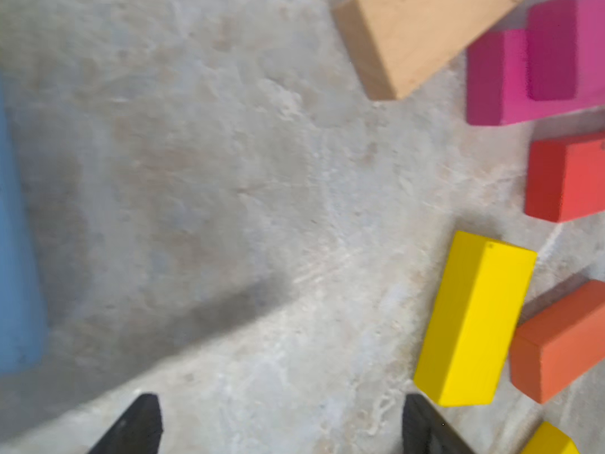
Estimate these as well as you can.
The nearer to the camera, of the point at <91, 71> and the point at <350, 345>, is the point at <91, 71>.
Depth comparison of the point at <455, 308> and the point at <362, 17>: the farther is the point at <455, 308>.
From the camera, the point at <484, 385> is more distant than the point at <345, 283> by 2.4 cm.
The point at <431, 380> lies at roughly 15.2 cm from the camera.
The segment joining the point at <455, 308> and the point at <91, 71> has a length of 13.8 cm.
